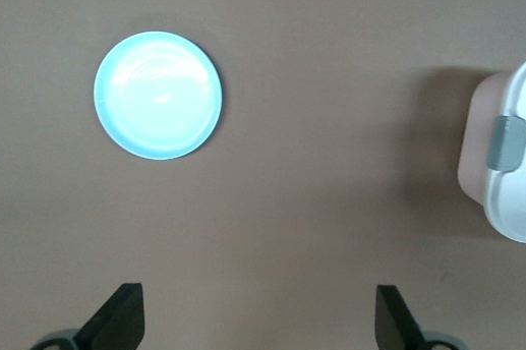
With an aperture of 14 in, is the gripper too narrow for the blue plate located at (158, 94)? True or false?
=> False.
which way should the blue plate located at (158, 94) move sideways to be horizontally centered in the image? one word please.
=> right
